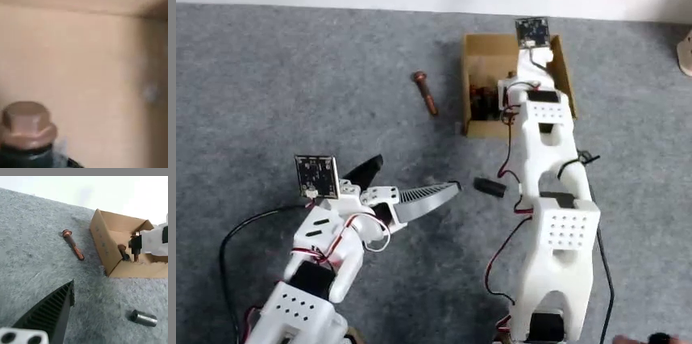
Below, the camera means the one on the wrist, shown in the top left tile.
Input: Tell me the distance from the camera to point (96, 28). I need it in cm.
Output: Approximately 18.6 centimeters
Input: Depth reading at the cardboard box at (39, 49)? I need it in cm.
Output: Approximately 17.5 centimeters
Input: Can you measure the cardboard box at (39, 49) to point (93, 15)? I need it in cm.
Output: Approximately 3.8 centimeters
Input: How far does the camera sit from point (60, 105)? I need it in cm.
Output: Approximately 16.5 centimeters
Input: Checking: how far is point (114, 37) from my camera right now? I need it in cm.
Output: Approximately 18.6 centimeters
Input: What's the as-the-crow-flies distance from point (114, 37) to point (25, 70)? I need it in cm.
Output: Approximately 5.5 centimeters
